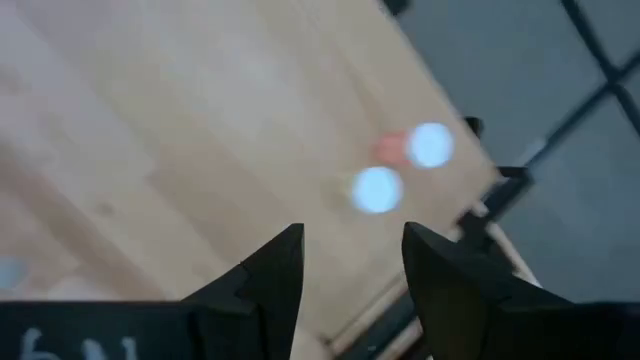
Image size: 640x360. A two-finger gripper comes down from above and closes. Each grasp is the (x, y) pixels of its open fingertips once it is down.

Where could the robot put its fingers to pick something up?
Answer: [[340, 214], [381, 161]]

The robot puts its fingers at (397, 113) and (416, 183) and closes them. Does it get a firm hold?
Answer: Yes

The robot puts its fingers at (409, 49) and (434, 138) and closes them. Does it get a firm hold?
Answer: No

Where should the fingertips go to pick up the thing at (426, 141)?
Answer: [[404, 101], [419, 191]]

